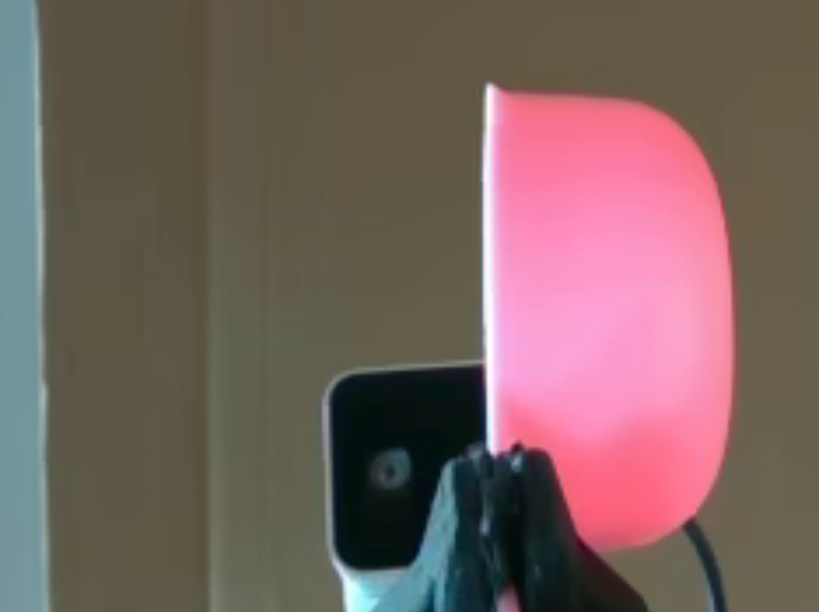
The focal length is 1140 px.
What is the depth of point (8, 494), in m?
2.320
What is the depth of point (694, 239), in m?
0.153
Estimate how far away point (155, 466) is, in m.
0.874
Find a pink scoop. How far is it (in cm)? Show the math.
Location: (603, 211)
Opposite edges: (488, 319), (729, 319)
Apparent span = 729 − 488 = 241 px
Real span ≈ 3.2 cm
Depth = focal length × real span / apparent span = 1140 × 3.2 / 241 = 15.1 cm
